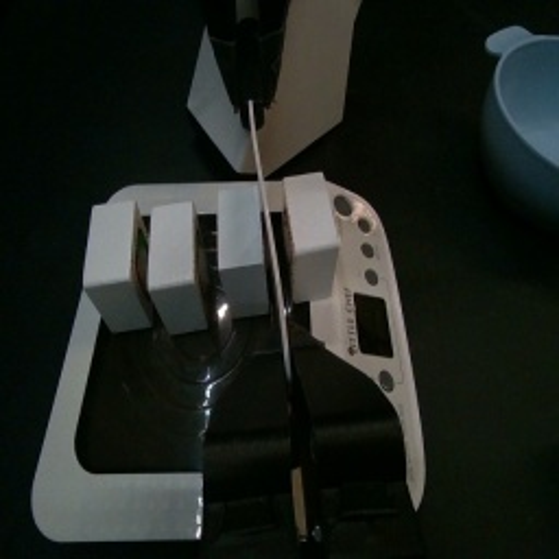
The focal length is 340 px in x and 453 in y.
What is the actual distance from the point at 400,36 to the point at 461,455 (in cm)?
30.0

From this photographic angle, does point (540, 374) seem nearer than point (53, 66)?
Yes

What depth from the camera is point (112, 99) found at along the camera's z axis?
0.283m

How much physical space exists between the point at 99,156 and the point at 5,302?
0.326 feet

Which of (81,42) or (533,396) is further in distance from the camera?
(81,42)

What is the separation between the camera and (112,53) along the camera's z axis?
311 mm

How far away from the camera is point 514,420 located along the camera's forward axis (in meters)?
0.181

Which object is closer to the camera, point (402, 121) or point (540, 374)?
point (540, 374)

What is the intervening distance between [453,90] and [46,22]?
1.273 feet

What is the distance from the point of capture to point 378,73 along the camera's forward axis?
0.311 meters

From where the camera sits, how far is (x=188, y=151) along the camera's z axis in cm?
25.5

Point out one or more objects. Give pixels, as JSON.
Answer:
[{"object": "pale handle", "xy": [304, 88]}, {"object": "sushi roll", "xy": [177, 254]}, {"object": "white cutting board", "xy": [97, 448]}]

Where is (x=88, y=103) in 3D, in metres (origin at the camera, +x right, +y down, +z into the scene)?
(-0.159, -0.111, 0.281)

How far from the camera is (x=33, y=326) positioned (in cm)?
19.5

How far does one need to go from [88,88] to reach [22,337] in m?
0.177

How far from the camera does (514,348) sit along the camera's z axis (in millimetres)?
198

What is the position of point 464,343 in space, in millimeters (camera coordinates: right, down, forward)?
(107, 27, 199)

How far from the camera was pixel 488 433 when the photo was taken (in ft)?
0.585
